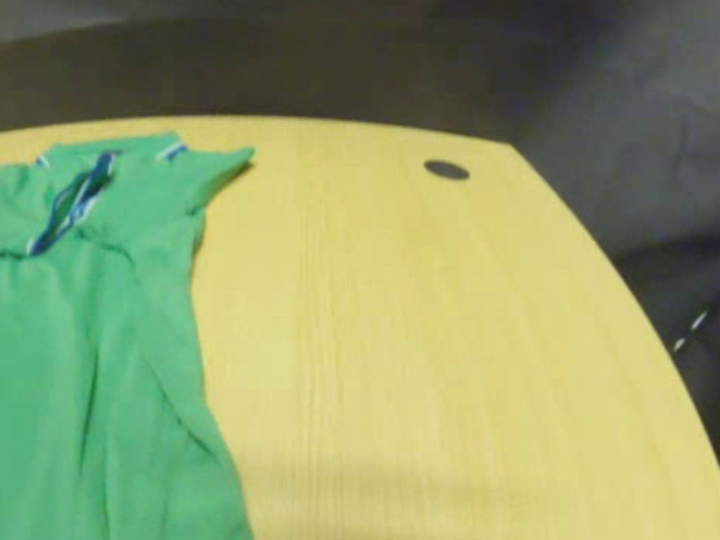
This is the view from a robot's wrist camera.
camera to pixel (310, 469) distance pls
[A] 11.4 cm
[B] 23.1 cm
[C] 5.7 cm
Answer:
B
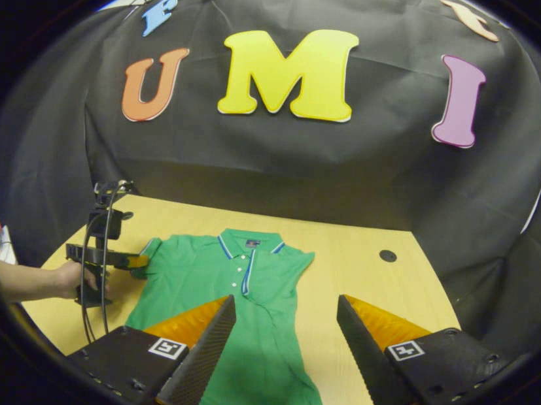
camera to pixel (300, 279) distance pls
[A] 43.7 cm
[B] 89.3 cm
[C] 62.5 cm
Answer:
A
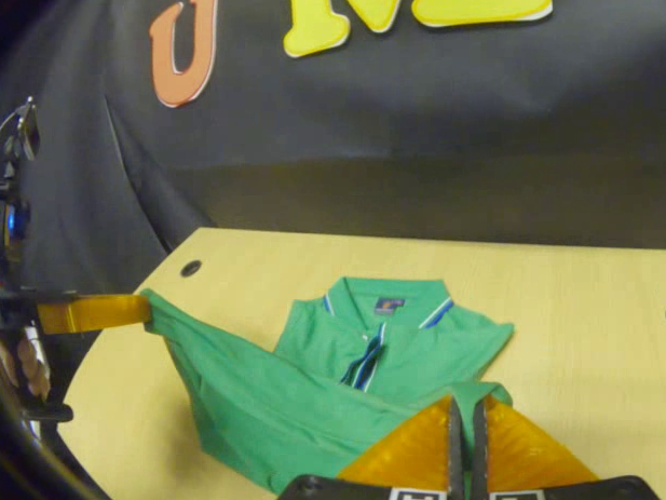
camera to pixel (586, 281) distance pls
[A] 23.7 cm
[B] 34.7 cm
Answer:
B
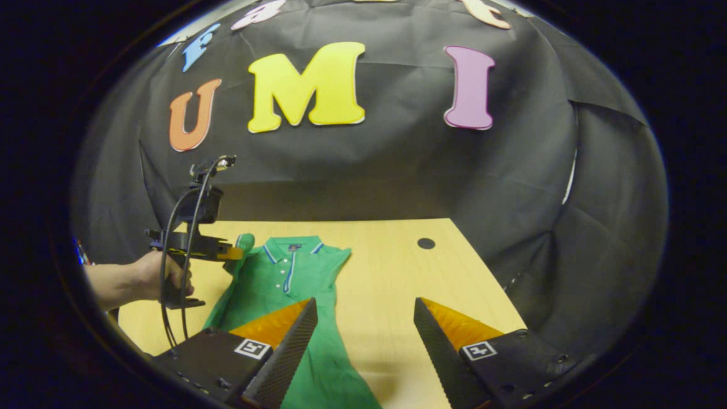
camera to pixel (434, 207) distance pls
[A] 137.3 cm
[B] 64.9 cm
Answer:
B
